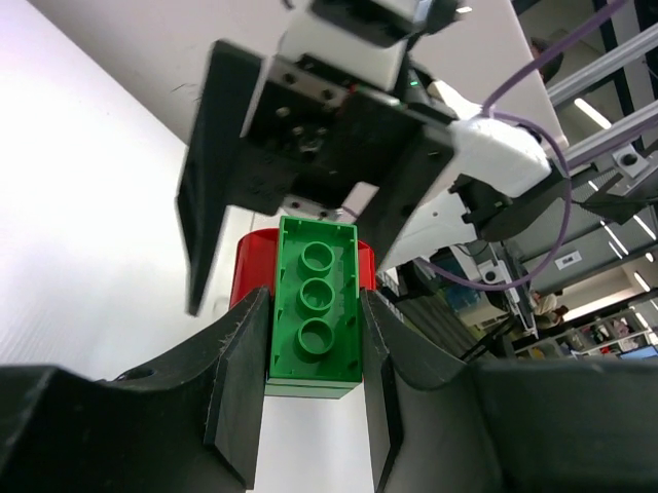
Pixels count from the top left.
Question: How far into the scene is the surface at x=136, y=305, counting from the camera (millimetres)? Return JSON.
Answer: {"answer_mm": 471}

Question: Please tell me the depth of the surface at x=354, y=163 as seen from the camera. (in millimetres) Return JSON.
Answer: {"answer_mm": 227}

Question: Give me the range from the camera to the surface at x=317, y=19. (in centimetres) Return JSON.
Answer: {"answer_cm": 18.2}

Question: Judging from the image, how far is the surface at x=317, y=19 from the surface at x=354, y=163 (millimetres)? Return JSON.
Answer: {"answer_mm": 75}

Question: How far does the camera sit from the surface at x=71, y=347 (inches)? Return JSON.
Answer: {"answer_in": 15.3}

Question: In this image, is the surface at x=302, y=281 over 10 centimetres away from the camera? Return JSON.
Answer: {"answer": true}

